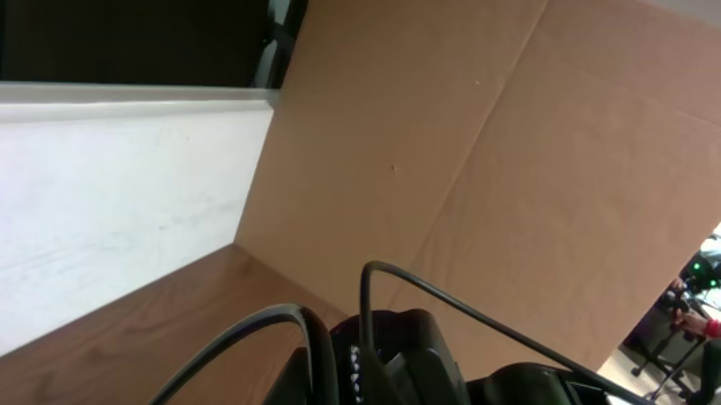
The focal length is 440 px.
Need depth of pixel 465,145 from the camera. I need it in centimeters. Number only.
83
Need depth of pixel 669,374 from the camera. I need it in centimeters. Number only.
287
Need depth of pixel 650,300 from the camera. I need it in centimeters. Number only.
79
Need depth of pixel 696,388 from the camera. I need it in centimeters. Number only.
259
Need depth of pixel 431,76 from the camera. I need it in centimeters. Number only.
82
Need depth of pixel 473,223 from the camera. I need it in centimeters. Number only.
86
